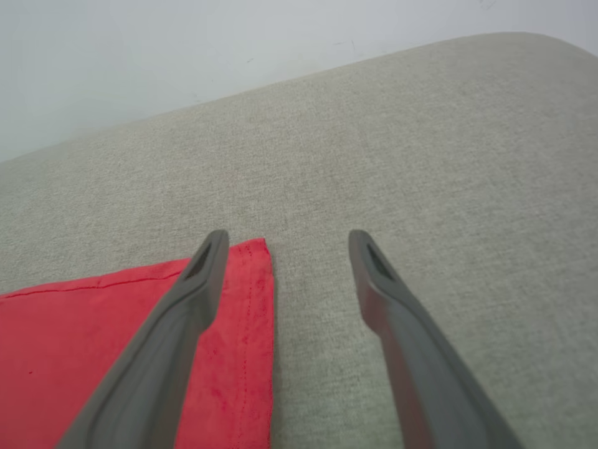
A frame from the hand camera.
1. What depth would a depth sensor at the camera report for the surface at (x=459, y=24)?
47.4 centimetres
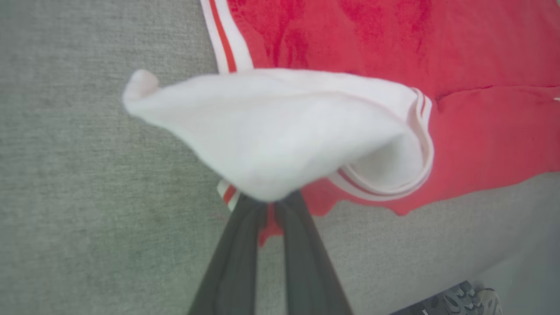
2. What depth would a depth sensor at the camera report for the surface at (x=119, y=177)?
9.7 centimetres
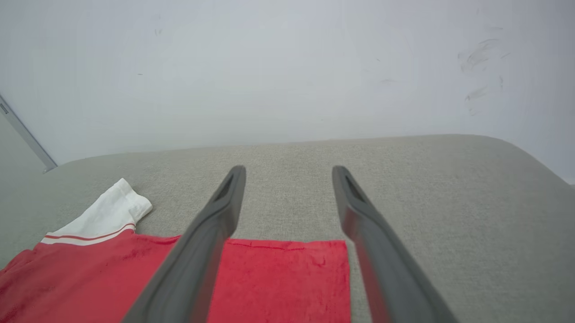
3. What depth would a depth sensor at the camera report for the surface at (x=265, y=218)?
28.9 centimetres
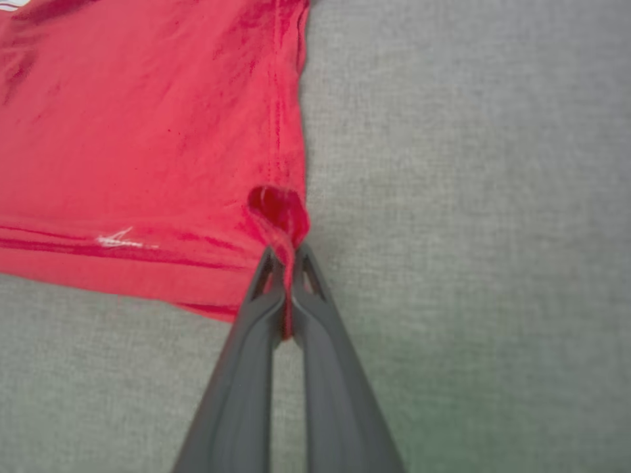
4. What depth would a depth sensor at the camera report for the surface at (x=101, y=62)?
19.2 centimetres
